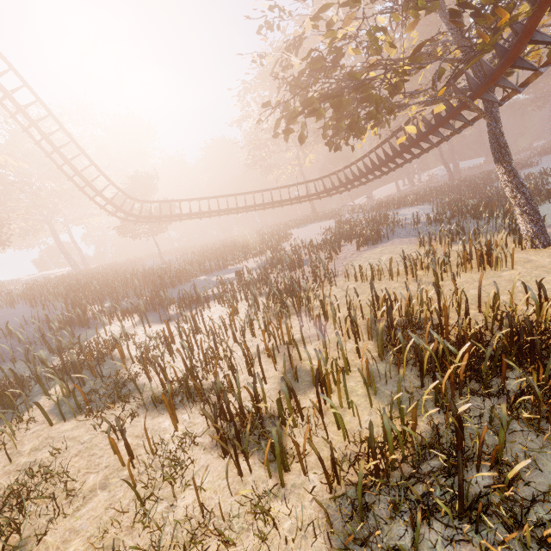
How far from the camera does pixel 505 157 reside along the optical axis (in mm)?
11672

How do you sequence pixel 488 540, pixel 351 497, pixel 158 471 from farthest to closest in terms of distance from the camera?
pixel 158 471 > pixel 351 497 > pixel 488 540

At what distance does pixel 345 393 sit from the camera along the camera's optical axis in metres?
5.64

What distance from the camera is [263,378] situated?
7090 mm

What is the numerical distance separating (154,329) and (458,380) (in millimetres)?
11472

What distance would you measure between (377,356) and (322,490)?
370 centimetres

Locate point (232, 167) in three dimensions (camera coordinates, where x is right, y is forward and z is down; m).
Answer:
(-12.43, 78.75, -30.88)

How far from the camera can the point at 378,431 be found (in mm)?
5070

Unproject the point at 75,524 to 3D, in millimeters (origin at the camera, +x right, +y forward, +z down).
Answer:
(-3392, 4668, 4223)

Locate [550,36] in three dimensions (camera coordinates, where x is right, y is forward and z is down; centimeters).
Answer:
(851, 852, -739)

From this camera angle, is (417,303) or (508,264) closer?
(417,303)

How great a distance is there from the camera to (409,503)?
3.80 metres

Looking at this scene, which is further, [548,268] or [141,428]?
[548,268]

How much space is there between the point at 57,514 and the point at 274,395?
4.46 metres

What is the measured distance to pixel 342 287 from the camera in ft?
41.7

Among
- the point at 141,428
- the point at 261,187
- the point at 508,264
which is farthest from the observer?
the point at 261,187

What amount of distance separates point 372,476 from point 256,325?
7021mm

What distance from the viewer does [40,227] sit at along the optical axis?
4356 cm

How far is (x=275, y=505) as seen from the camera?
4242 mm

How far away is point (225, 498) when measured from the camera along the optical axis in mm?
4543

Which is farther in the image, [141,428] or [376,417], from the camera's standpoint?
[141,428]

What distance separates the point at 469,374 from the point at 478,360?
1.41 ft

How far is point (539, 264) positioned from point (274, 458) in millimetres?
11827
